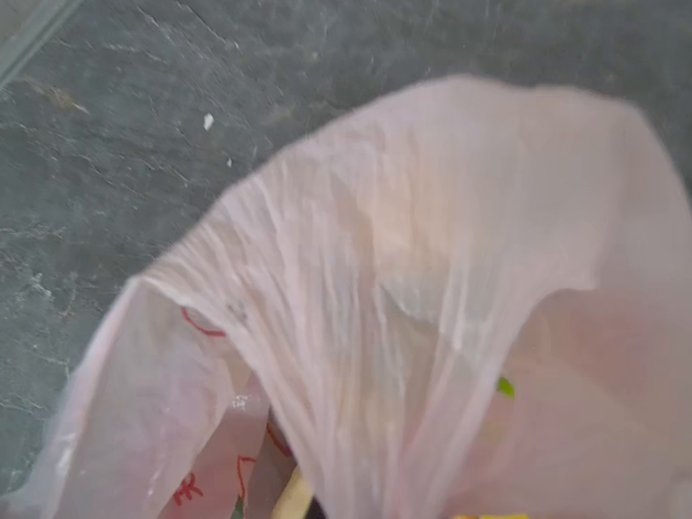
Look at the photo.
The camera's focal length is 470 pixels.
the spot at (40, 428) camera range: 12.0 inches
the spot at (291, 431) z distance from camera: 3.0 inches
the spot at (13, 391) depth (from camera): 12.2 inches
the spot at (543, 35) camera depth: 11.4 inches
